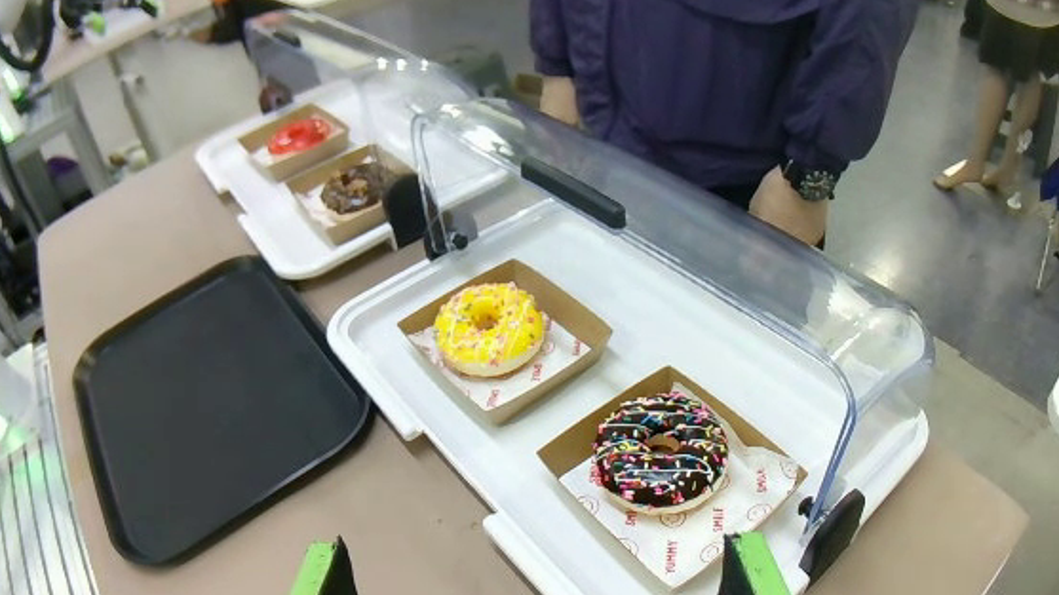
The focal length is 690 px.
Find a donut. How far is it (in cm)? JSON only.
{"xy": [662, 445], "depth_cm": 45.9}
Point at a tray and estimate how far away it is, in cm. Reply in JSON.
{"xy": [213, 398], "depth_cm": 57.6}
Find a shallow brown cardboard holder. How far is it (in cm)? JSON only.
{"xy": [565, 310], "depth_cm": 59.5}
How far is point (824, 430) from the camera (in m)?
0.504
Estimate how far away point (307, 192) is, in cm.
79.9
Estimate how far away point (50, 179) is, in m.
2.244
